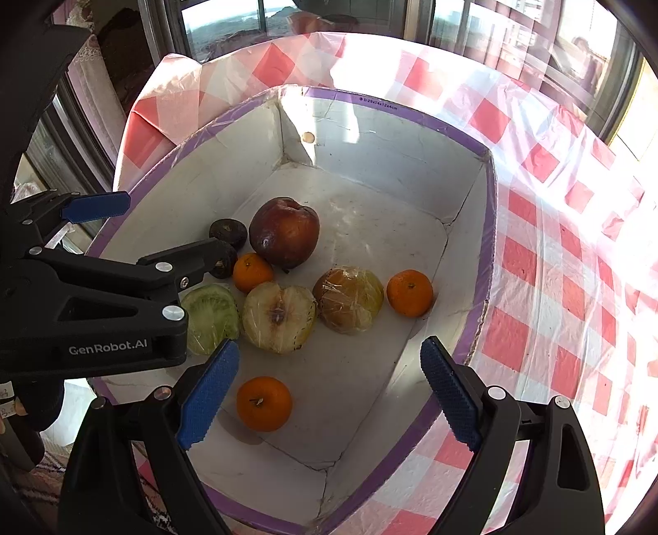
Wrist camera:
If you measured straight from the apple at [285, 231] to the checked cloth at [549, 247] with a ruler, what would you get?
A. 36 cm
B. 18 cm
A.
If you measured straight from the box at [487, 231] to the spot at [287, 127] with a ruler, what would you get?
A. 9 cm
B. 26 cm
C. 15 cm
B.
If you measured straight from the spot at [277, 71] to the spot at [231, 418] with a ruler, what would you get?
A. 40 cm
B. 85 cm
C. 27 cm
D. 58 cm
A.
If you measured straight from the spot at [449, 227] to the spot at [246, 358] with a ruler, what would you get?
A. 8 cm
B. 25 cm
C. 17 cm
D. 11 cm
B.
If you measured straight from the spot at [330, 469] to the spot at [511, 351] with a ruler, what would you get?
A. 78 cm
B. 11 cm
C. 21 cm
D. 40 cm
C.
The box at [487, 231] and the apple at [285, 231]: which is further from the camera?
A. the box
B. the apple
B.
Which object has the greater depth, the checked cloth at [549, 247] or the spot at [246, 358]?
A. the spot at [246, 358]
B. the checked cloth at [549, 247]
B.
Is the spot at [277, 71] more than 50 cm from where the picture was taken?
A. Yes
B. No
B.
